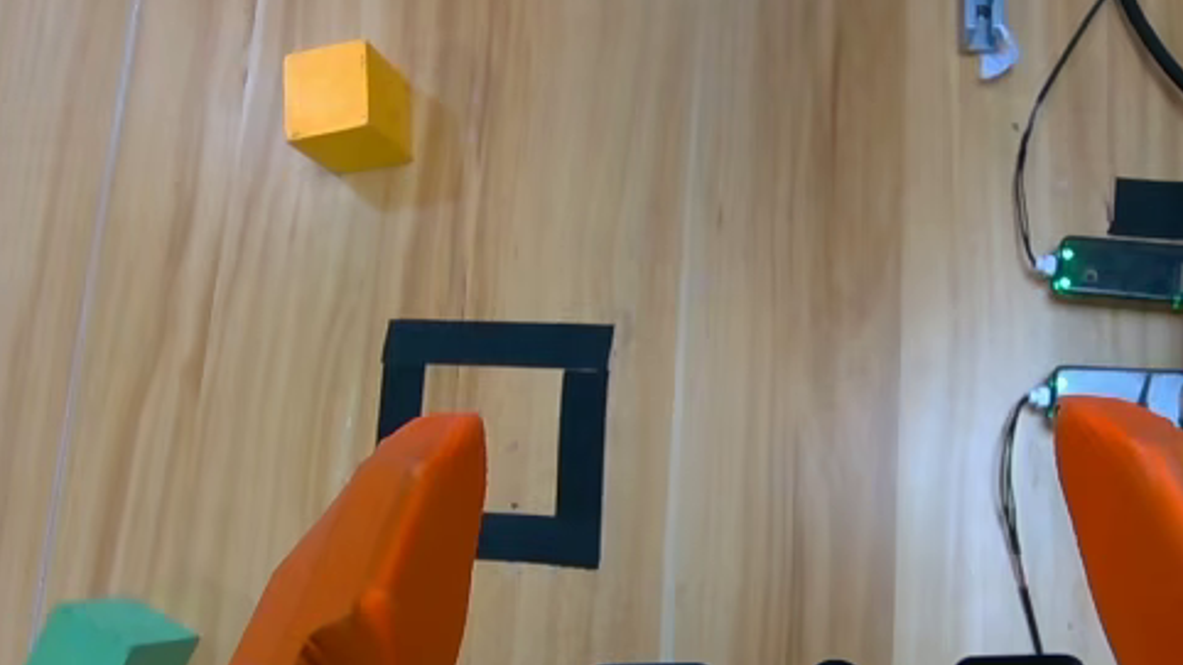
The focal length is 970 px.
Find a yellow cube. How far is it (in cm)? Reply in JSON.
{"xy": [347, 96], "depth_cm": 40.4}
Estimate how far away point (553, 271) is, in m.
0.419
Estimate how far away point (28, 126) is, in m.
0.472
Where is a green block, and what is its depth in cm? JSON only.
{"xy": [106, 661], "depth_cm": 37.5}
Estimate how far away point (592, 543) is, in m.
0.396
